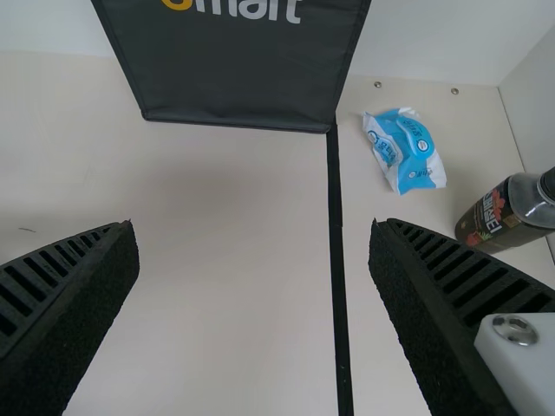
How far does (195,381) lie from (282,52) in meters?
0.397

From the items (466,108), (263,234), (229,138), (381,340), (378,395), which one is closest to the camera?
(378,395)

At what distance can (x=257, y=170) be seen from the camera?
50.1 cm

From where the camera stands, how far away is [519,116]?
55.5 centimetres

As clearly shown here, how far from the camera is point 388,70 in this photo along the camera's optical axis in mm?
592

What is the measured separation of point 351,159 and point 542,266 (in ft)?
0.995

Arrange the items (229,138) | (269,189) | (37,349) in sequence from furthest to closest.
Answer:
(229,138), (269,189), (37,349)

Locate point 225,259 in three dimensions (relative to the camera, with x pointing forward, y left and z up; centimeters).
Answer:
(44.1, 6.8, -6.7)

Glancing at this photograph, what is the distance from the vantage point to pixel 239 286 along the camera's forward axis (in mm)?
428

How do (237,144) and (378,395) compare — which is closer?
(378,395)

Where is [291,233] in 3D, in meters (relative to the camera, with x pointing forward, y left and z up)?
(0.463, -0.018, -0.035)

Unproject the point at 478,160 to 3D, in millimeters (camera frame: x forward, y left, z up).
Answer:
(539, -319, 75)

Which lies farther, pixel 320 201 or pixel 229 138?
pixel 229 138

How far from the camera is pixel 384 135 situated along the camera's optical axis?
1.607 ft

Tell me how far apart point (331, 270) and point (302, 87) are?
0.816 feet

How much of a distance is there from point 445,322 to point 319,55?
0.405 m

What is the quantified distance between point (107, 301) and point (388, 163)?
472 millimetres

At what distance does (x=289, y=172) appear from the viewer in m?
0.503

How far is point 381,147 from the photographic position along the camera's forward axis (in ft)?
1.667

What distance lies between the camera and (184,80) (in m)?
0.457

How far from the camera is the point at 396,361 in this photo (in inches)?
15.90

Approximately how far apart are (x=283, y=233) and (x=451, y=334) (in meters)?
0.397
